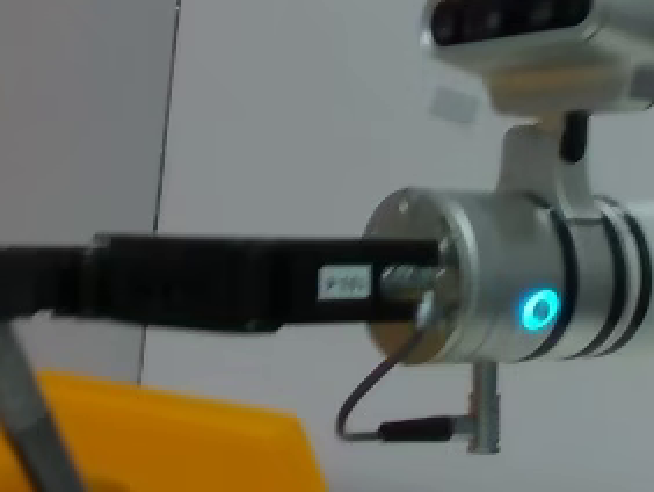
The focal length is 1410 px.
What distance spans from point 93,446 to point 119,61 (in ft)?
1.190

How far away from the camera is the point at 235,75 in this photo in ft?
3.096

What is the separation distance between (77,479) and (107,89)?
48.1 cm

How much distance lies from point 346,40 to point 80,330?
25.2cm

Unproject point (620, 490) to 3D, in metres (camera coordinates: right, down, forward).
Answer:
(0.183, 0.153, 0.879)

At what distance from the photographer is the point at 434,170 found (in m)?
0.907

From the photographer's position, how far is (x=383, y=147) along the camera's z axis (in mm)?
916

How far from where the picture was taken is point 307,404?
93.9 cm

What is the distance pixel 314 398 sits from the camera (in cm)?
93.8

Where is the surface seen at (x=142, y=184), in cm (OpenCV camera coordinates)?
(-12.1, -4.1, 93.9)

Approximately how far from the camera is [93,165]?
879 millimetres

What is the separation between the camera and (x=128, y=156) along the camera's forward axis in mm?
918

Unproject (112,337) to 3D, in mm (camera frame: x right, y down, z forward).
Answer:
(-139, 60, 929)

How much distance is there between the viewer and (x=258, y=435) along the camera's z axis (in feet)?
1.852

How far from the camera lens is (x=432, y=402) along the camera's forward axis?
91.2cm
